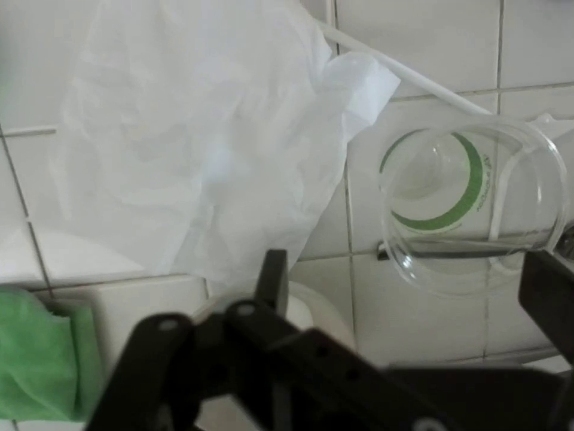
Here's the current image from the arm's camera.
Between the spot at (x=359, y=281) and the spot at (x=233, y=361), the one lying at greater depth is the spot at (x=359, y=281).
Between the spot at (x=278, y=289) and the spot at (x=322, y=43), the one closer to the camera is the spot at (x=278, y=289).
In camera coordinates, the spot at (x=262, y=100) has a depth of 29.6 centimeters.
